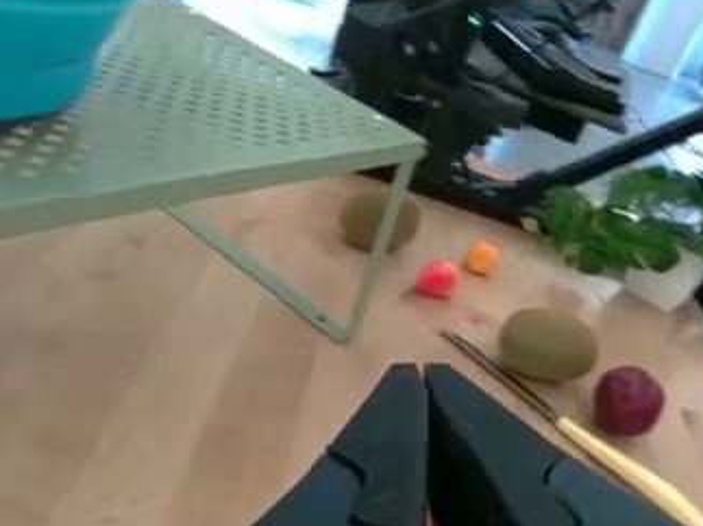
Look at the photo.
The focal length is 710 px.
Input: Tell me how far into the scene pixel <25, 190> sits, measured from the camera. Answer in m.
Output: 0.230 m
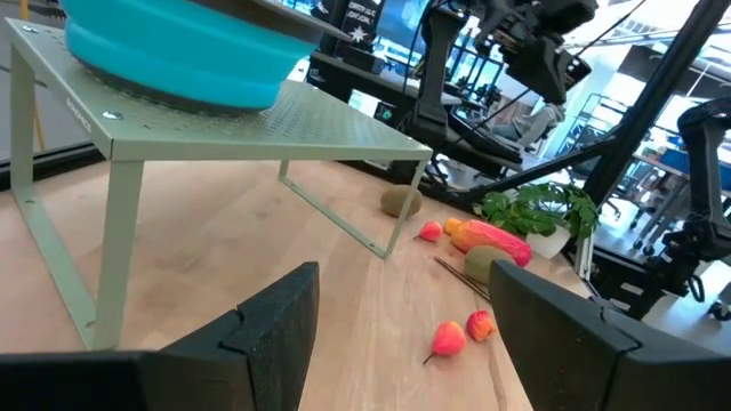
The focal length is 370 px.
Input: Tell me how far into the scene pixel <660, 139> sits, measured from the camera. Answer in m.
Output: 4.569 m
